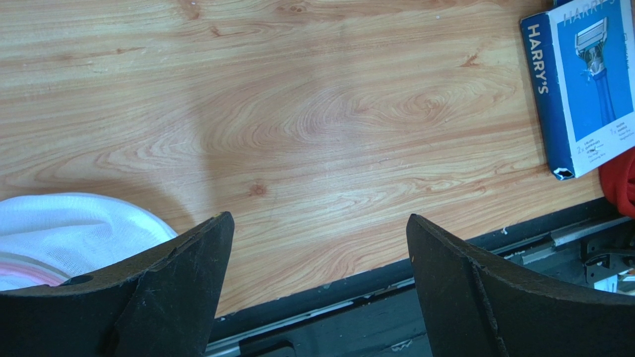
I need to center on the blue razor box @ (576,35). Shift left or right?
right

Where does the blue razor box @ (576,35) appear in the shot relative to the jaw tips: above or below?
above

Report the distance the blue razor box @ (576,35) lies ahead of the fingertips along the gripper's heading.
around 25.7 cm

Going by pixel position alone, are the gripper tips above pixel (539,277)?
yes

